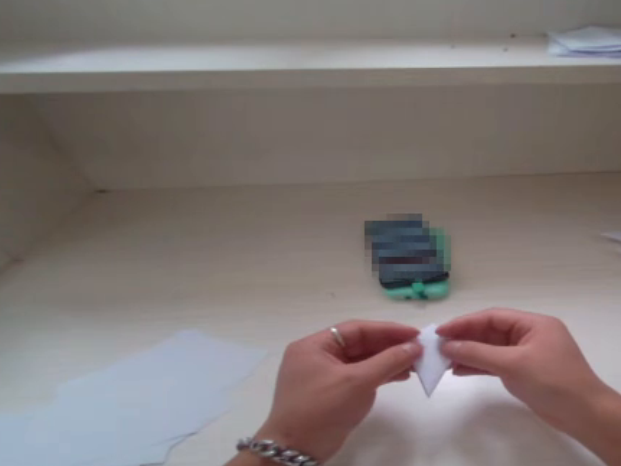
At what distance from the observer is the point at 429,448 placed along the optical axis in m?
0.29

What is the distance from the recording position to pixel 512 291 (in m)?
0.43

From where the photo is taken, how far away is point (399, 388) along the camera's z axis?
0.35 meters

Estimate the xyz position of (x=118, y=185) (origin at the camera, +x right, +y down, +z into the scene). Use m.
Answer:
(-0.263, -0.084, 0.811)

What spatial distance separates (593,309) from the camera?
378mm

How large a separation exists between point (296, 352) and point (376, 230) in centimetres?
29.0

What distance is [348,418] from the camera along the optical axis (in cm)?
25.9

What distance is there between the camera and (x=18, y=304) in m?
0.57

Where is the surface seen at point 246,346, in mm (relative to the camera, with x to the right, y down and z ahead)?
(-56, 137, 433)

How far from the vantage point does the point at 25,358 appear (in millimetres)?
465

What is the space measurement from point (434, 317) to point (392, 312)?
0.04 m

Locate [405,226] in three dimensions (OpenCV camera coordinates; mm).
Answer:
(112, -11, 550)

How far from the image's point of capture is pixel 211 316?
1.620ft

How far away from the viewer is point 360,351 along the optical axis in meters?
0.32
